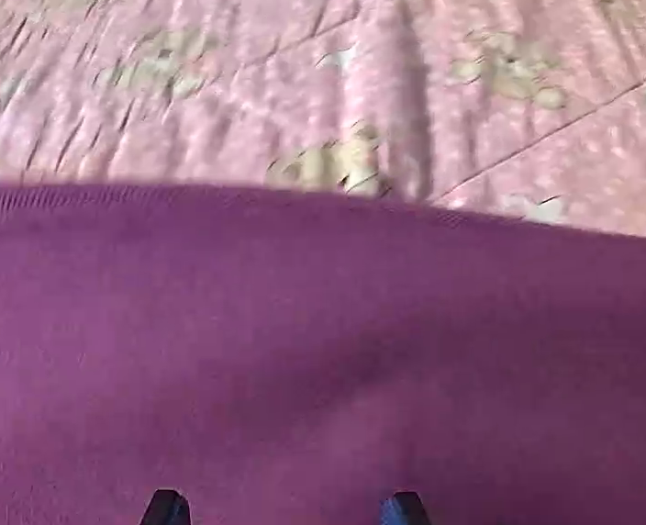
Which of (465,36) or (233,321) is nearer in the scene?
(233,321)

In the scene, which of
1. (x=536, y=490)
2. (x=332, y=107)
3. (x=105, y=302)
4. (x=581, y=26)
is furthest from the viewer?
(x=581, y=26)

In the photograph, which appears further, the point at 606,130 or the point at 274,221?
the point at 606,130

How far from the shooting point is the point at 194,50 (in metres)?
0.28

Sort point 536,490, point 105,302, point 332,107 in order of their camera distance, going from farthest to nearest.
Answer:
point 332,107, point 105,302, point 536,490

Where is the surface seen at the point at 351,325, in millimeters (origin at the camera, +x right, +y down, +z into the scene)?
(8, 17, 157)

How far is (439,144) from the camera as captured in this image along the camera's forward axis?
9.51 inches

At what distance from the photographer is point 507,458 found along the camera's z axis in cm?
14.0

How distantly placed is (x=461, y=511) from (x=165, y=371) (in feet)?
0.29

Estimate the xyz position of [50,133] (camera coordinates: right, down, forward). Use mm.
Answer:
(-125, -65, 241)

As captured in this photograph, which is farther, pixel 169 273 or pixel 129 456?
pixel 169 273

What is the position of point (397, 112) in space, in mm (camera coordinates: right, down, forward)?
(34, -69, 250)

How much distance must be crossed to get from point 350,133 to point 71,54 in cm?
16.6

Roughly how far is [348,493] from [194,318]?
0.216ft

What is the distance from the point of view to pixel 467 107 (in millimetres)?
258

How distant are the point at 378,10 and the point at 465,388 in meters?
0.24

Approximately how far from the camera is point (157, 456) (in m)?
0.14

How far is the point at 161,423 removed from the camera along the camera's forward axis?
0.14m

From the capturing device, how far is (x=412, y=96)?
0.848ft

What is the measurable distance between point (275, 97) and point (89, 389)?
159 mm

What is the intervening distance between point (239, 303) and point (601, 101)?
224 mm

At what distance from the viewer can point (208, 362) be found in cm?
15.2

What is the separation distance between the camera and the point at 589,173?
23.7 cm
